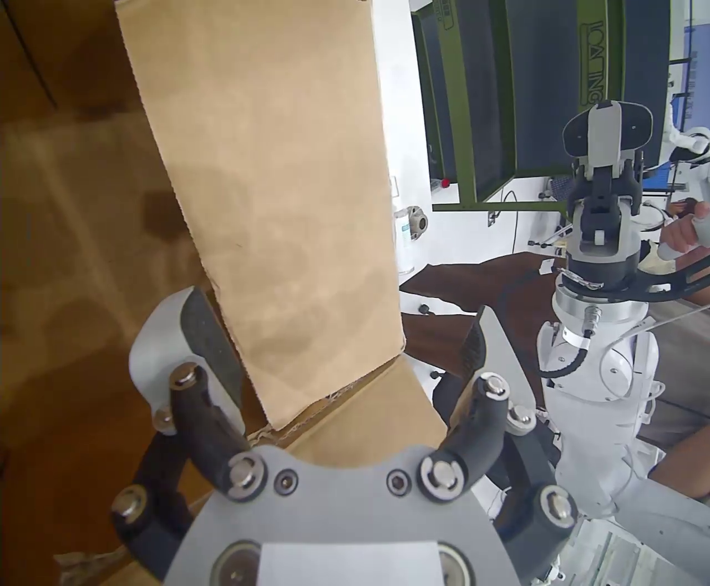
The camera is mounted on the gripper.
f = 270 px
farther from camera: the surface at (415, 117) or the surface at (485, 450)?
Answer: The surface at (415, 117)
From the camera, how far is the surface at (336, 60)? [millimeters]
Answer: 128 mm
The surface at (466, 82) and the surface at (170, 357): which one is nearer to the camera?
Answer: The surface at (170, 357)
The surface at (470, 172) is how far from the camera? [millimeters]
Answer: 822 mm
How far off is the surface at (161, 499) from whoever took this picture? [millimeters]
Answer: 68 mm
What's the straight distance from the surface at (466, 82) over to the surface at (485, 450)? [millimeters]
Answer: 1006 mm
